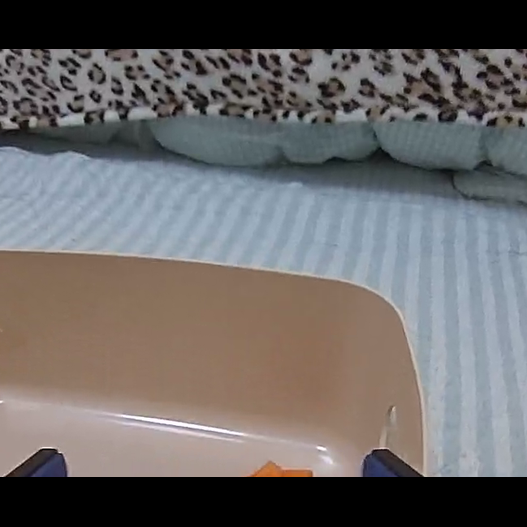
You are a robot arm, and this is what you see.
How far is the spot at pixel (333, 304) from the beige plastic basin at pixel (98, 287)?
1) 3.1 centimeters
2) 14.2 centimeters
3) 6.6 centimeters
2) 14.2 centimeters

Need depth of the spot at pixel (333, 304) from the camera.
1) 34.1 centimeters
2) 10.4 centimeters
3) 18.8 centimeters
1) 34.1 centimeters

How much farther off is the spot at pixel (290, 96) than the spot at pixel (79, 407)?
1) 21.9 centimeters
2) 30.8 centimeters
2) 30.8 centimeters

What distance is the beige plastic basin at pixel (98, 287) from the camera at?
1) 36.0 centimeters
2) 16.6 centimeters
1) 36.0 centimeters

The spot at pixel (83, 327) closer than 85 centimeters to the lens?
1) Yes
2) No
1) Yes

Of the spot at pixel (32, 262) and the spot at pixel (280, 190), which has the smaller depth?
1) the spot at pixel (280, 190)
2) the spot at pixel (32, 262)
2) the spot at pixel (32, 262)

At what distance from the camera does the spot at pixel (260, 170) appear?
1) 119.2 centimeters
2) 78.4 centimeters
2) 78.4 centimeters

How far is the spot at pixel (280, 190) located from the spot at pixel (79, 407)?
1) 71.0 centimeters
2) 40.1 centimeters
2) 40.1 centimeters

